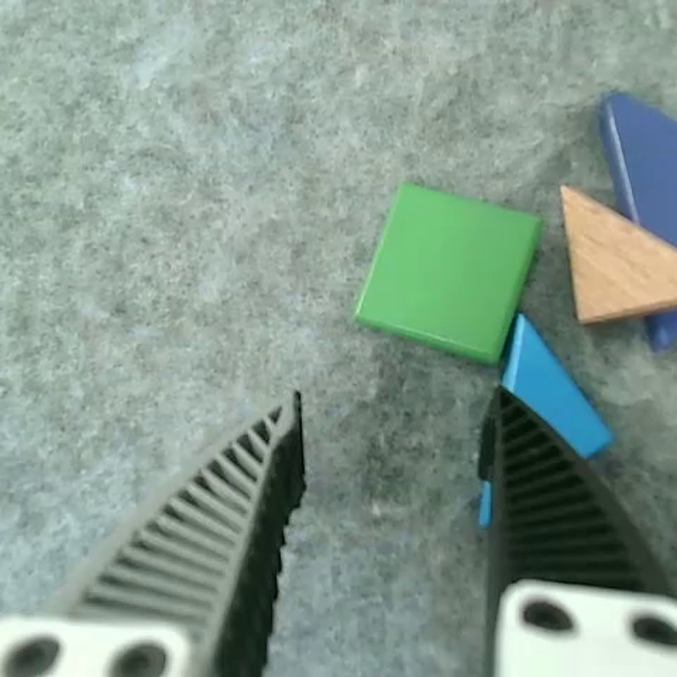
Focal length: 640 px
<question>Considering the gripper fingers open to 1 centimetre, is the green square too wide to fit between them?</question>
<answer>Yes.</answer>
<question>left or right: which way does the green square go to reach the wooden triangle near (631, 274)?</question>
<answer>Right.</answer>
